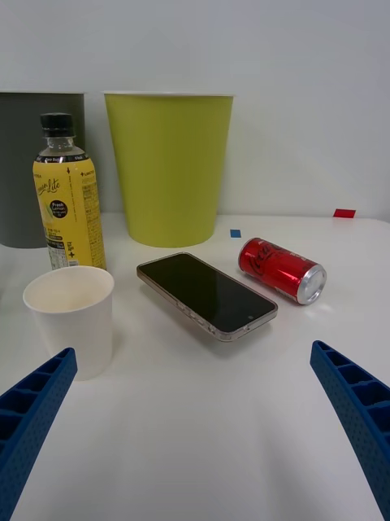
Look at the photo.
Q: Which horizontal direction in the frame leads the red can at (x=283, y=269) to the white paper cup at (x=72, y=317)?
A: left
Q: Consider the red can at (x=283, y=269). Is the phone at (x=208, y=295) to its right or its left in the image?
A: left
Q: Quick one: is the white paper cup at (x=72, y=317) farther from the lens than the red can at (x=283, y=269), or closer?
A: closer
Q: Is the gripper opening of 2 cm wide enough to fit around the red can at (x=283, y=269)? True or false?
A: false
